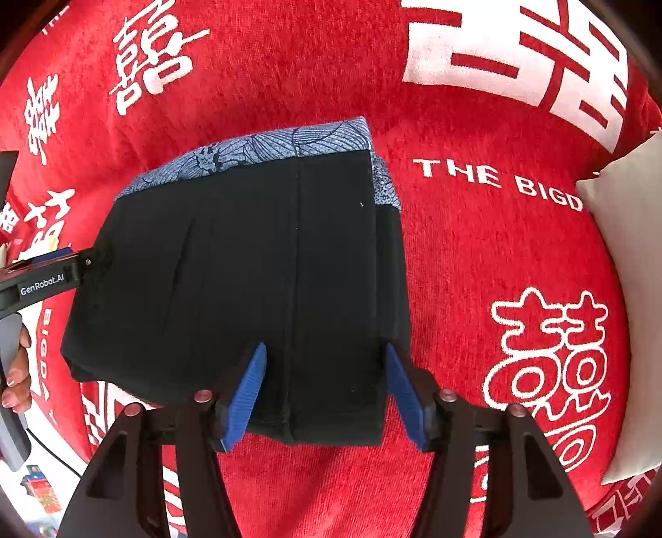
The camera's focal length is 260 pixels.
Depth estimate for pixel <257, 494>, please. Roughly is fine.
Roughly 133 millimeters.

Let me know how far beyond pixel <280, 423> pixel <312, 284> sits along the viewing direction. Roughly is fine.
Depth difference is 22 millimeters.

Pixel <491, 368> — depth? Roughly is fine.
The depth is 142 millimeters.

Quick one: pixel <277, 362> or pixel <393, 74>, which is farther out from the camera?
Looks like pixel <393, 74>.

